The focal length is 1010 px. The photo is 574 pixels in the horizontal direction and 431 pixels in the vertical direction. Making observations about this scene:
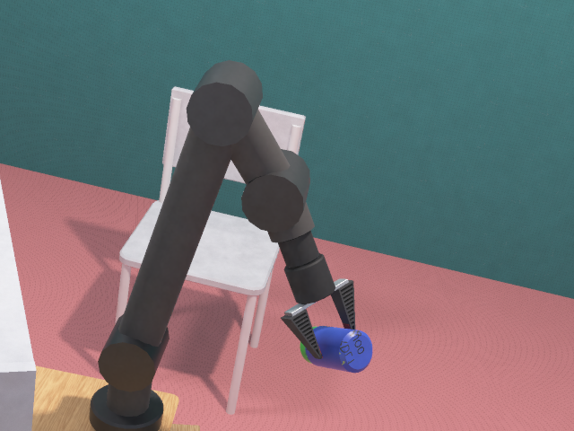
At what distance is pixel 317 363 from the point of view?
1.558 metres

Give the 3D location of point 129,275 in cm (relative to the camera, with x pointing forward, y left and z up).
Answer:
(295.6, 46.3, -17.5)

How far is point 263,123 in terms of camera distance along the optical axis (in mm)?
1416

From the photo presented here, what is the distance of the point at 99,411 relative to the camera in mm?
1615

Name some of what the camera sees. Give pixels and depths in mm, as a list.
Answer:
- jar (341, 349): 1495 mm

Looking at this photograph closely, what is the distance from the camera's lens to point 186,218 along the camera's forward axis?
4.754 ft

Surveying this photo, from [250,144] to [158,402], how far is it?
0.509 m

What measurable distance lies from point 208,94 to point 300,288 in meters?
0.336

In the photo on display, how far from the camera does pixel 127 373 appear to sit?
1.561m

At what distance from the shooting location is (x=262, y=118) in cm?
141.8

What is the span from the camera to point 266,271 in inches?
117.72

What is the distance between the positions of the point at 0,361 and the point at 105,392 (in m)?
0.655

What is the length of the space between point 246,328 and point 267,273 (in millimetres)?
173

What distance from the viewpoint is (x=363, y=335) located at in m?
1.514

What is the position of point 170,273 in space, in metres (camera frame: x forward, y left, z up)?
(1.493, 0.172, -0.086)
